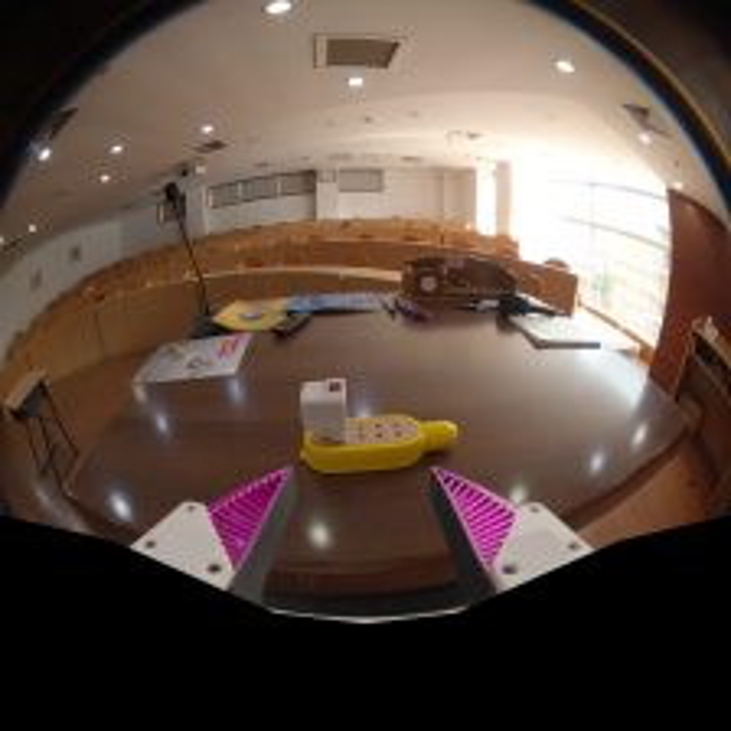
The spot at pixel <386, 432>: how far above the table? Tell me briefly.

Its height is 3.6 cm.

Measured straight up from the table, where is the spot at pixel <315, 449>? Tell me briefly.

It's 3.4 cm up.

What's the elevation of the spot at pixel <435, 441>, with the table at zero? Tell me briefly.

It's 2.4 cm up.

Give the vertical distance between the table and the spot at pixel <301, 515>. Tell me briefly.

It's 0.0 cm up.

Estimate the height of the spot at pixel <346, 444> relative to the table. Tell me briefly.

Its height is 3.6 cm.

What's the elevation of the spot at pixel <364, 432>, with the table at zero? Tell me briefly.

It's 3.6 cm up.

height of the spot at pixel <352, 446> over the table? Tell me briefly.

It's 3.6 cm up.

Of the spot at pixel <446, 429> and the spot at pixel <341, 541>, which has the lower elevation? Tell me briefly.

It's the spot at pixel <341, 541>.

